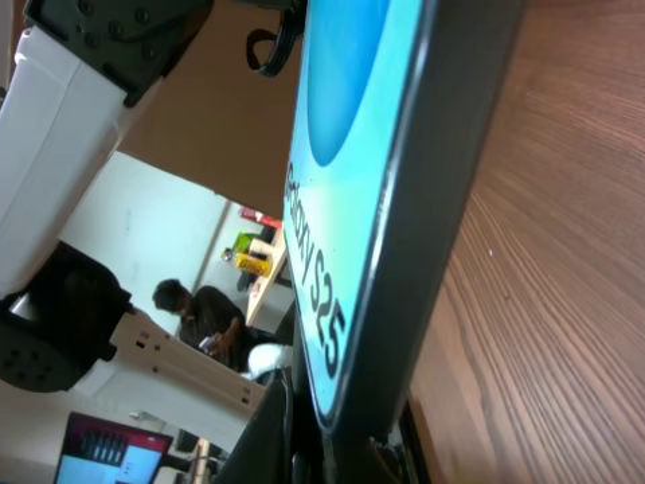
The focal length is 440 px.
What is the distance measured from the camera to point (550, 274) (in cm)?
40.3

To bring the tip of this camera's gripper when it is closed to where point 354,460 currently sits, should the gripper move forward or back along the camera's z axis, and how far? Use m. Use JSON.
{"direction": "back", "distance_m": 0.034}

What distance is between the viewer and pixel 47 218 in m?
0.260

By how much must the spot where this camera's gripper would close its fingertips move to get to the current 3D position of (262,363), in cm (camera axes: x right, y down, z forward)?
(-28.5, 55.0, 199.6)

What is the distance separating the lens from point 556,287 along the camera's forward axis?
0.389m

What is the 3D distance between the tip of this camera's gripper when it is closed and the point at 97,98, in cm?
20.3

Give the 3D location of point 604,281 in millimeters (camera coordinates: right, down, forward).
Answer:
(221, 31, 348)

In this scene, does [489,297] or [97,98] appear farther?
[489,297]

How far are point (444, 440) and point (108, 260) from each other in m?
2.430

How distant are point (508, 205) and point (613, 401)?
0.240 m

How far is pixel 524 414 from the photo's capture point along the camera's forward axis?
1.223 ft

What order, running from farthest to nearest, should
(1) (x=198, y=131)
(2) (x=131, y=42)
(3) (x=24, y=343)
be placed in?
(1) (x=198, y=131) > (3) (x=24, y=343) > (2) (x=131, y=42)

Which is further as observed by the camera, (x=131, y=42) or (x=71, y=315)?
(x=71, y=315)

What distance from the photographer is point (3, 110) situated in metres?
0.225

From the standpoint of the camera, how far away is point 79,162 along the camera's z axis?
242mm

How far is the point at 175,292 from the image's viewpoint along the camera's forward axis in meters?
2.360

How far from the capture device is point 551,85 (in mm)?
498

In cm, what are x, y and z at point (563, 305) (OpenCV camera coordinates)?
(20.5, 5.4, 37.6)

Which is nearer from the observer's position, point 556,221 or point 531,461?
point 531,461

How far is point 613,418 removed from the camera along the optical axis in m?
0.304

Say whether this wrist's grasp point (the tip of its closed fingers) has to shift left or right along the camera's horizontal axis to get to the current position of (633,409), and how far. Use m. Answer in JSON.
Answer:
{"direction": "right", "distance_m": 0.210}

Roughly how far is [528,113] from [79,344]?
52.3cm

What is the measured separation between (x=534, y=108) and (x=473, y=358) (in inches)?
11.68

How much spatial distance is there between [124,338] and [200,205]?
2270mm

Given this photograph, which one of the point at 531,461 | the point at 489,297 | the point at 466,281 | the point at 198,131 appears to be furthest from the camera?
the point at 198,131

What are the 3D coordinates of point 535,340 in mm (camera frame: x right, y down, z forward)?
(188, 87, 390)
